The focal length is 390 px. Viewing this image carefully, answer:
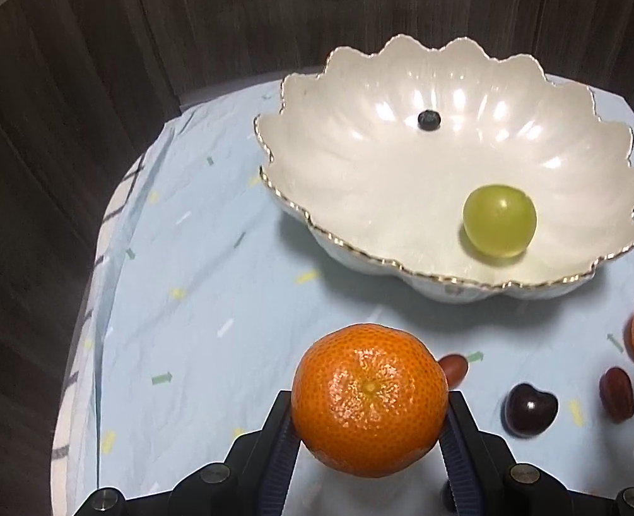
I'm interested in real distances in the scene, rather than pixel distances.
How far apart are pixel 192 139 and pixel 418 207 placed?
0.248 meters

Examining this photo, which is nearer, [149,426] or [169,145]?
[149,426]

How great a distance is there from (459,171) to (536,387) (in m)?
0.183

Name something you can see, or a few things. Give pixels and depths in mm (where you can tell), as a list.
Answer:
- mandarin (369, 399): 91 mm
- small blueberry (429, 120): 325 mm
- red grape (454, 369)
- dark cherry (530, 408): 165 mm
- blue cloth (197, 303): 258 mm
- scalloped bowl (349, 170): 309 mm

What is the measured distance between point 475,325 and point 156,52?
1.940ft

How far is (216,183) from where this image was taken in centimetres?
33.1

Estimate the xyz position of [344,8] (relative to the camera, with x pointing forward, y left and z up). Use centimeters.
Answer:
(48.0, -2.6, 36.4)

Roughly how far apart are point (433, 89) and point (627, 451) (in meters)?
0.337

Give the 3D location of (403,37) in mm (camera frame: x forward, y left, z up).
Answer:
(326, -75, 215)

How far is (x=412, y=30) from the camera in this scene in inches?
19.89

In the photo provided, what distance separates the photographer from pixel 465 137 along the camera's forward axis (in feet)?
1.067

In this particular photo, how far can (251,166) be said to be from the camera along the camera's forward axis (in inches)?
13.31

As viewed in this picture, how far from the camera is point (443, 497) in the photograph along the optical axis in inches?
6.42

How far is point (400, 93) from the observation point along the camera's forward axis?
0.337 meters

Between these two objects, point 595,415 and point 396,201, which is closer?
point 595,415

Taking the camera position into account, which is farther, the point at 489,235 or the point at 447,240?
the point at 447,240

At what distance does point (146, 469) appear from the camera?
19.1 cm

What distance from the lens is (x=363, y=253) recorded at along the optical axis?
0.612ft
